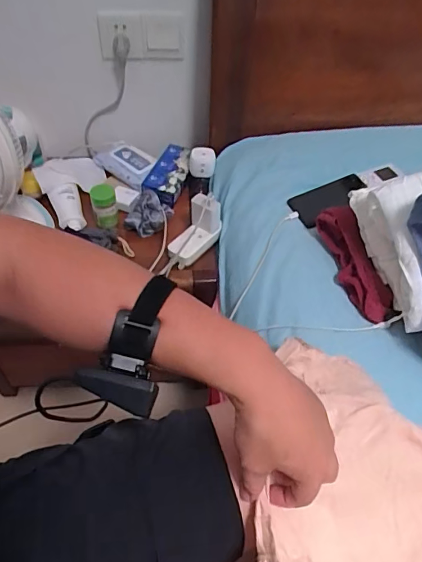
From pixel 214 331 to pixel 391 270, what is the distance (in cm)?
39.7

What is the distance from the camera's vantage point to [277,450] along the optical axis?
356mm

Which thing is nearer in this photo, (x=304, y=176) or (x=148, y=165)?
(x=304, y=176)

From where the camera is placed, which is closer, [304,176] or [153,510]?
[153,510]

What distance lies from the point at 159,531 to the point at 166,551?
0.69 inches

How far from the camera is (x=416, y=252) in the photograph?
58.6 centimetres

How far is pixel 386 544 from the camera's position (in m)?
0.440

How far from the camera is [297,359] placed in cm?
55.1

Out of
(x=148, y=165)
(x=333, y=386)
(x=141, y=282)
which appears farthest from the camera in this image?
(x=148, y=165)

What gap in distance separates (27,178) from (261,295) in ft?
1.749

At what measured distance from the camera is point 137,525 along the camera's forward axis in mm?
405

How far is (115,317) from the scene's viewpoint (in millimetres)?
349

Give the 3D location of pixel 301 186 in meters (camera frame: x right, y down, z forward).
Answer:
(0.173, -0.181, 0.843)

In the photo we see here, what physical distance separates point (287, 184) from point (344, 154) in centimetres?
14.6

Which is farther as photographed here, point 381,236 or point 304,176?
point 304,176

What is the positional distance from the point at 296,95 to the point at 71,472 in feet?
2.533

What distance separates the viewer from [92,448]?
0.449 m

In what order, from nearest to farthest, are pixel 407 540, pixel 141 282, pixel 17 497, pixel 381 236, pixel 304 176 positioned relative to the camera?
pixel 141 282 → pixel 17 497 → pixel 407 540 → pixel 381 236 → pixel 304 176

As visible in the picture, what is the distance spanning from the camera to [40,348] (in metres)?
0.950

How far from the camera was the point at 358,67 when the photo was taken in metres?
0.868

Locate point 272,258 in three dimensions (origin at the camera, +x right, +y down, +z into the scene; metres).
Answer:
(0.106, -0.039, 0.763)

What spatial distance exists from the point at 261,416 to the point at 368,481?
0.189 m

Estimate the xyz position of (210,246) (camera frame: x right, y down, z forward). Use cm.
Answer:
(-0.1, -6.6, 85.0)
